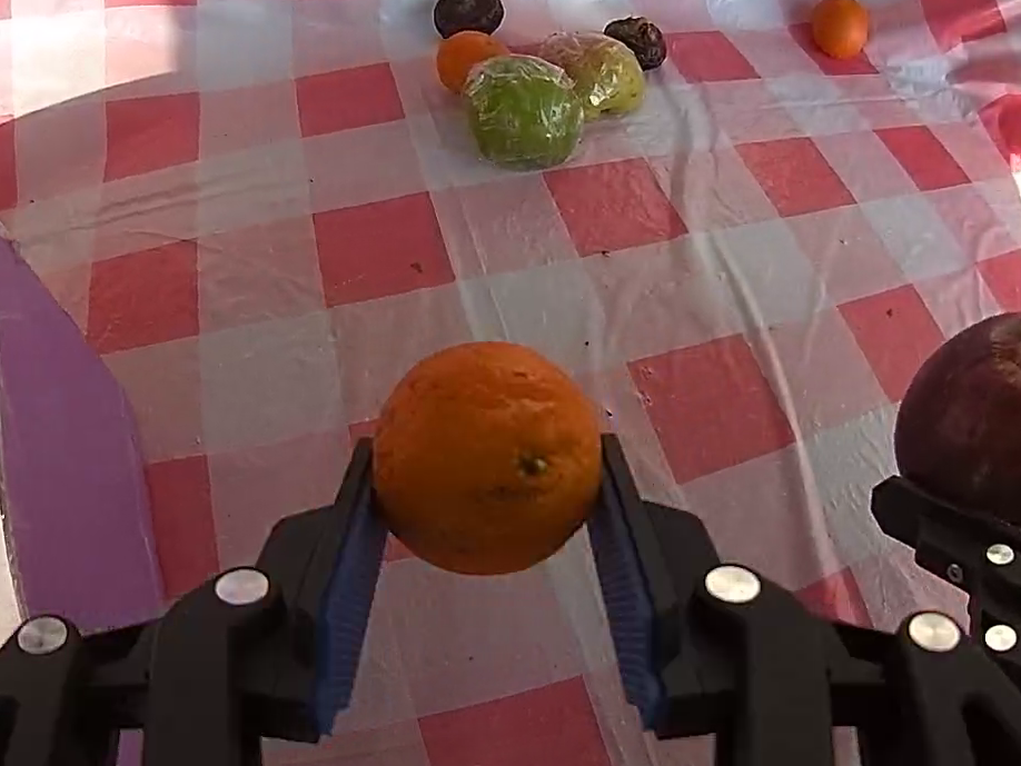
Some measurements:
the dark shrivelled fruit at (1003, 419) camera distance: 13.6 centimeters
the orange at (484, 454) breadth: 3.5 centimeters
the green fruit at (527, 112) est. width: 5.6 centimeters
closest to lens, the orange at (484, 454) or the green fruit at (527, 112): the orange
